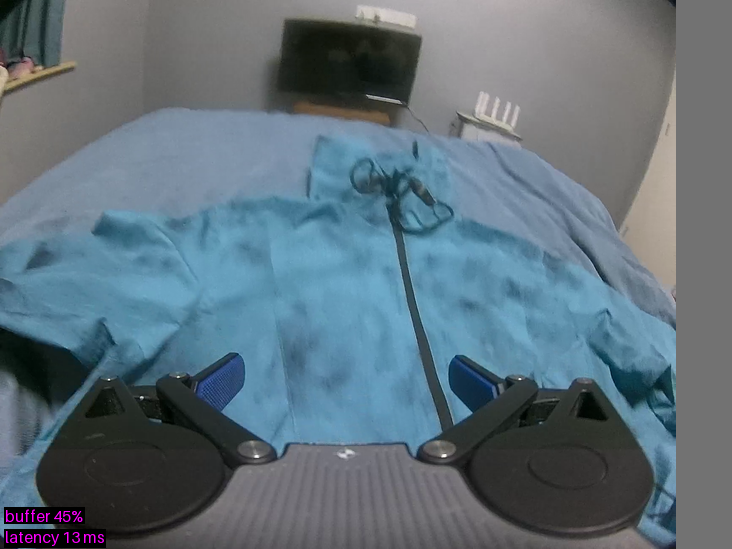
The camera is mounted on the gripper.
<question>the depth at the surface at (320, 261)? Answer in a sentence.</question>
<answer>The camera is separated from the surface at (320, 261) by 39.2 cm.</answer>
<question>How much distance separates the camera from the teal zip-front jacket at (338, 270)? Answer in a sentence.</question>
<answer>The teal zip-front jacket at (338, 270) lies at roughly 38.7 cm from the camera.</answer>
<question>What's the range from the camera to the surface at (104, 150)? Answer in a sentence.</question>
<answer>The estimated depth of the surface at (104, 150) from the camera is 60.7 cm.</answer>
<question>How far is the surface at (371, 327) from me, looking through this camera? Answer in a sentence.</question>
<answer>Looking through the camera, the surface at (371, 327) is about 33.5 cm away.</answer>
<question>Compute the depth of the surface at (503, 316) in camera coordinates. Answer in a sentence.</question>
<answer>In camera coordinates, the surface at (503, 316) has a depth of 36.8 cm.</answer>
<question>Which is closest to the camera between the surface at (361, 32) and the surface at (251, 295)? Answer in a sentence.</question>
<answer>From the camera's viewpoint, the closer of the surface at (361, 32) and the surface at (251, 295) is the surface at (251, 295).</answer>
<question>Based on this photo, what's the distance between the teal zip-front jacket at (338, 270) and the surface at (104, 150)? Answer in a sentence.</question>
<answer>The distance separating the teal zip-front jacket at (338, 270) and the surface at (104, 150) is roughly 76.0 cm.</answer>
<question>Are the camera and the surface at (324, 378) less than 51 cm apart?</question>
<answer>Yes.</answer>
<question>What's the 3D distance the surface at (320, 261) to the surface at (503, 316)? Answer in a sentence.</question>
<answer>The real-world distance between the surface at (320, 261) and the surface at (503, 316) is approximately 24.8 cm.</answer>
